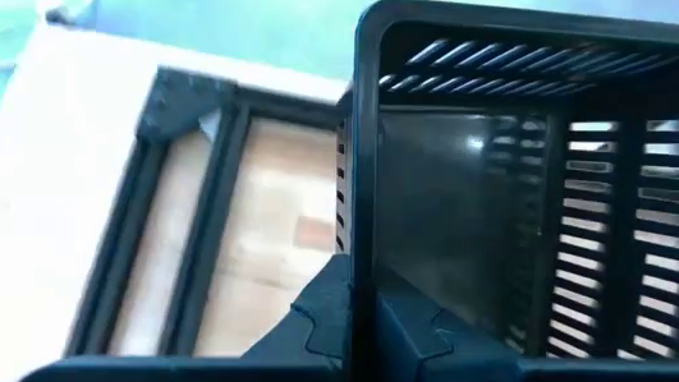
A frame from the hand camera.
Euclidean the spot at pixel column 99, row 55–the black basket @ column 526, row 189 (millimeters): 333
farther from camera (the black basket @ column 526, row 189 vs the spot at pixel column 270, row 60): spot at pixel column 270, row 60
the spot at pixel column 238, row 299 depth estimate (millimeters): 291
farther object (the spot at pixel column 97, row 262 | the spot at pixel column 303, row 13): spot at pixel column 303, row 13
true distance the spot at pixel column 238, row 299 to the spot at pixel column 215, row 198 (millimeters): 75
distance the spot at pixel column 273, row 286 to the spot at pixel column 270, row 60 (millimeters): 191
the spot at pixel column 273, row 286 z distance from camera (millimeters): 297
